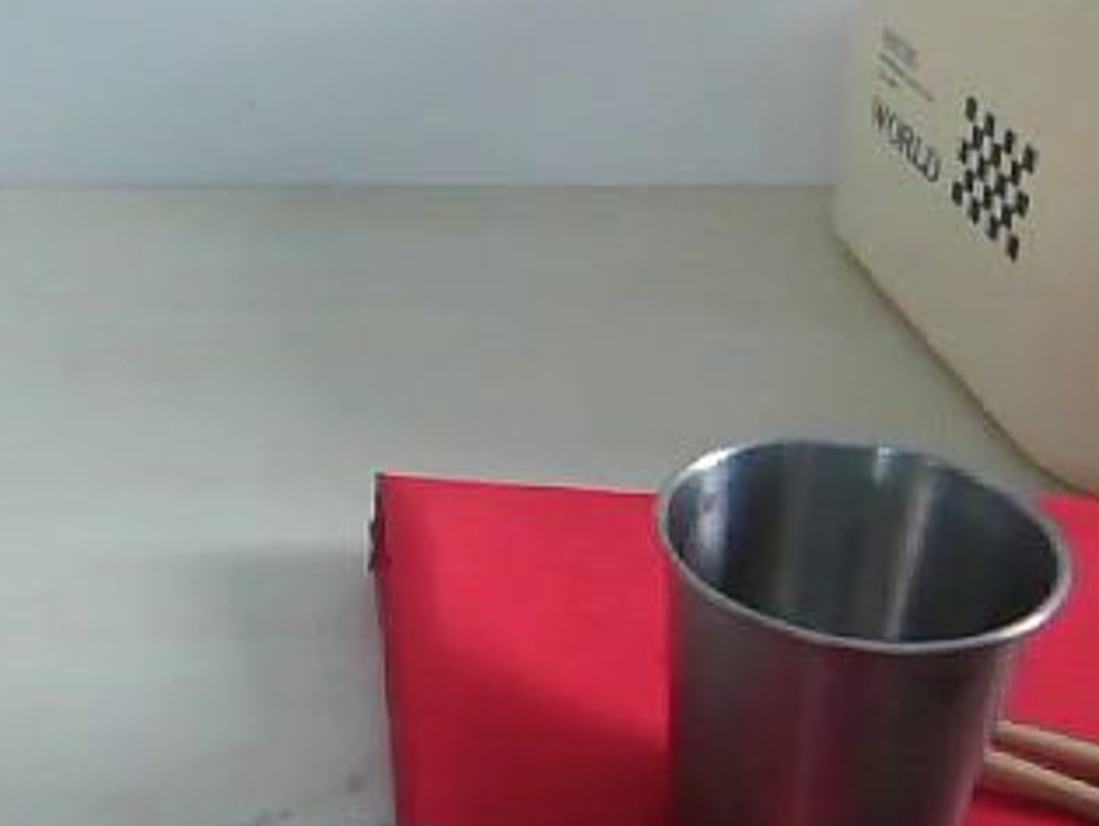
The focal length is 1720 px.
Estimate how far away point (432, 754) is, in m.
0.38
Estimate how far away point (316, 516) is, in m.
0.47
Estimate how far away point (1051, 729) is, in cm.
39.1
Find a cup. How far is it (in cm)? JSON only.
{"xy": [862, 586], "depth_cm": 35.7}
